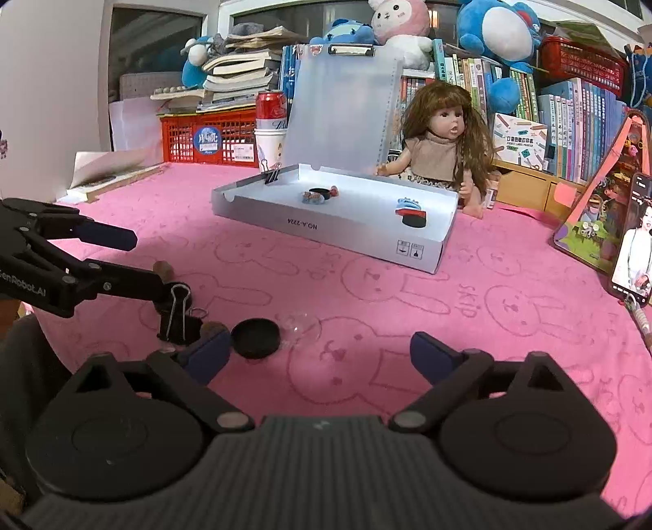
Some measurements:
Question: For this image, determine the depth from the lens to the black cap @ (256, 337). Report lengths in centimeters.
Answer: 19.4 cm

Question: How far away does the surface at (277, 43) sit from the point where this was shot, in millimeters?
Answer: 577 mm

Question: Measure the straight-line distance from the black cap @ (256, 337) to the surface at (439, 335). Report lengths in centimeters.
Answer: 13.3 cm

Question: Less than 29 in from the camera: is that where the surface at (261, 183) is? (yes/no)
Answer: yes

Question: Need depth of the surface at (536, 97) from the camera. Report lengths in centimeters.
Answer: 46.4 cm

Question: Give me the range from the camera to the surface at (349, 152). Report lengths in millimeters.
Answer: 567 mm

